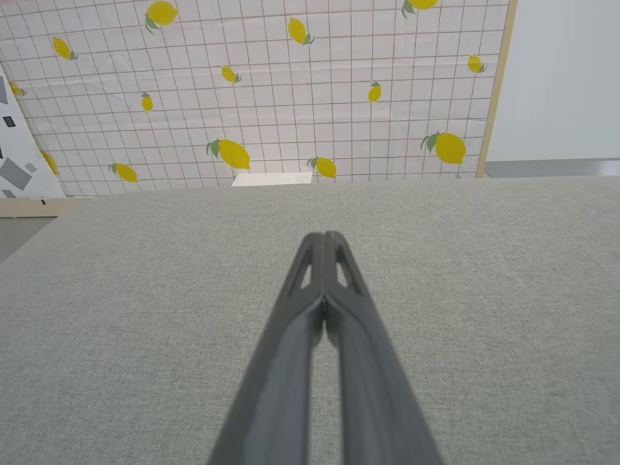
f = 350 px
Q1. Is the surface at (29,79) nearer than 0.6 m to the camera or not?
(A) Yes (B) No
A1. B

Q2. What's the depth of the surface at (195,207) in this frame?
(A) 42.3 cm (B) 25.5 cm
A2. A

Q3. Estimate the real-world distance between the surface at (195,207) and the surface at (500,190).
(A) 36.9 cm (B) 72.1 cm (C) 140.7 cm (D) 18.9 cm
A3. A

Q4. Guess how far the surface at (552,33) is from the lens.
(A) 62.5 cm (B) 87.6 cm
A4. B

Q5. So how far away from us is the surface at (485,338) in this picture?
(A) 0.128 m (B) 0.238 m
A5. B

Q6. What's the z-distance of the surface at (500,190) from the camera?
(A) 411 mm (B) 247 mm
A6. A

